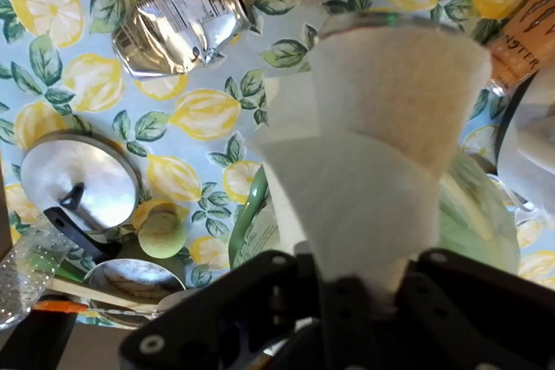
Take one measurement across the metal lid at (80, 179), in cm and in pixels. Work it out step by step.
Real size ≈ 10.4 cm
Edge pixels: (65, 212), (98, 141)
Size in the image = √((98 − 65)² + (212 − 141)²) = 78 px
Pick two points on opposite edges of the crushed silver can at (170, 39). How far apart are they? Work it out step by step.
Real size ≈ 12.2 cm
Edge pixels: (112, 39), (229, 39)
Size in the image = 229 − 112 = 117 px
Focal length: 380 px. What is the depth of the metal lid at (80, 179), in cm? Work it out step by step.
Distance = focal length × real size / size in the image = 380 × 10.4 / 78 = 50.7 cm
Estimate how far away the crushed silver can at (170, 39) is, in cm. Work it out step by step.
Distance = focal length × real size / size in the image = 380 × 12.2 / 117 = 39.6 cm
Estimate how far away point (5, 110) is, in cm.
48.0
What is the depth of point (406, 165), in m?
0.14
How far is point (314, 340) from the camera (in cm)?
8.9
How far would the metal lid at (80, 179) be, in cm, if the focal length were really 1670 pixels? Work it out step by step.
Distance = focal length × real size / size in the image = 1670 × 10.4 / 78 = 222.7 cm
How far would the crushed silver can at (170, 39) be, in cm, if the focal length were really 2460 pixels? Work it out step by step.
Distance = focal length × real size / size in the image = 2460 × 12.2 / 117 = 256.5 cm
